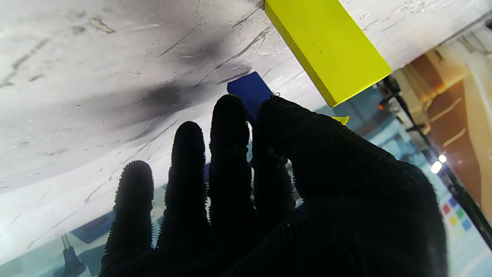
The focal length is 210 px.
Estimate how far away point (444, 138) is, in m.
0.958
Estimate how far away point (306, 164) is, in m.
0.067
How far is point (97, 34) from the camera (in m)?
0.052
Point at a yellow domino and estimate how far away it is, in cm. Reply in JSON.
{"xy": [342, 62], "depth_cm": 6.5}
